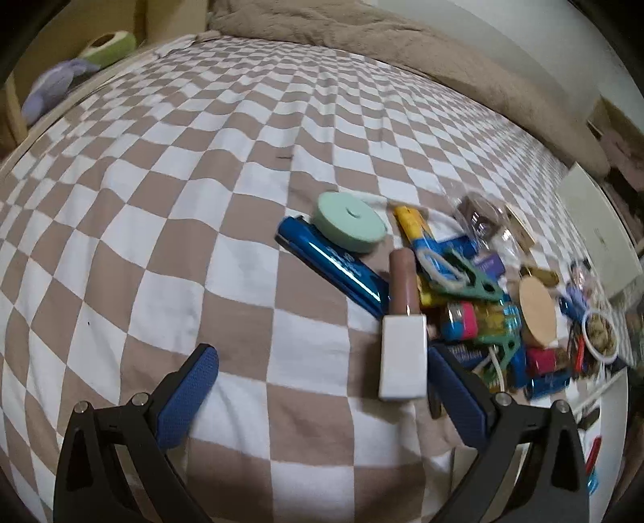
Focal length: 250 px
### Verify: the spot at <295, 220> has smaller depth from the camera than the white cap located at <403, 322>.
no

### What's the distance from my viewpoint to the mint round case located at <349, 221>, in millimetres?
roughly 126 millimetres

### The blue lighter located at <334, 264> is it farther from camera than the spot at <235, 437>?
yes

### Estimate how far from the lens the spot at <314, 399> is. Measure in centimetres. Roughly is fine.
roughly 9 centimetres

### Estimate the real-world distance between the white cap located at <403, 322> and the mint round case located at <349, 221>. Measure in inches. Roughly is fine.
roughly 2 inches

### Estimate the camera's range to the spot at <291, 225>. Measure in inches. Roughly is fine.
roughly 5 inches

